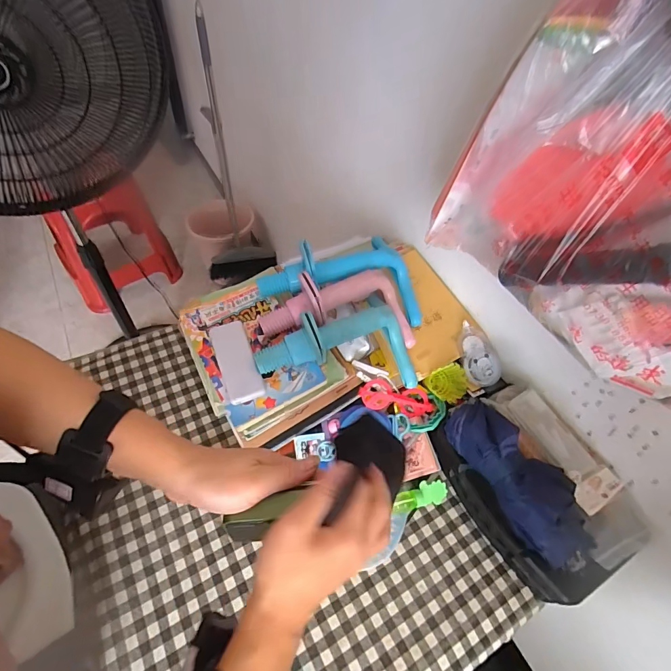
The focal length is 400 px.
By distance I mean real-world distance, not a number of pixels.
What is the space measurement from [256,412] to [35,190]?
21.36 inches

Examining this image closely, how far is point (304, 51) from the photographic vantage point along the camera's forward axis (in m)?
1.03

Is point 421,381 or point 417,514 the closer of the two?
point 417,514

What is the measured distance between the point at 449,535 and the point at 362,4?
1.10 metres

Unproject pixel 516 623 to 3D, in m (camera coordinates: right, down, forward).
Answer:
(0.232, 0.368, 0.507)

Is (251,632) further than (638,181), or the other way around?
(638,181)

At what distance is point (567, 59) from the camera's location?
30.2 cm

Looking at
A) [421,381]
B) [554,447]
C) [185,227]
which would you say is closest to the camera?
[554,447]

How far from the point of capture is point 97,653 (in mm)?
451

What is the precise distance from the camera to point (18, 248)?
5.211 ft

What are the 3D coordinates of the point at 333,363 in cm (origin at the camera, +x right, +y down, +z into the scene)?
(-0.4, 4.4, 61.3)

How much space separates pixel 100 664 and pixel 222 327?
420mm

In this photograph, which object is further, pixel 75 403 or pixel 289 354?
pixel 289 354

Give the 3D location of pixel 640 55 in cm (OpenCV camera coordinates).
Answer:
(22.2, -20.3, 28.8)

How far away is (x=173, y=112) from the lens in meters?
1.94

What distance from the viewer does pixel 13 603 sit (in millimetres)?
319

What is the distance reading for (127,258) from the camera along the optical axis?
1622mm

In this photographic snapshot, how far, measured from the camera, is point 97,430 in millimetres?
290

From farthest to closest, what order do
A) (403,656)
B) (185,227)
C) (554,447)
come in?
(185,227) → (554,447) → (403,656)

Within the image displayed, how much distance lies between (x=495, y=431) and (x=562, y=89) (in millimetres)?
382

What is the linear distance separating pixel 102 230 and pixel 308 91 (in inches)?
38.71

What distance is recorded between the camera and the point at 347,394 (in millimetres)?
626

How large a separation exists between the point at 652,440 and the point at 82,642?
27.98 inches
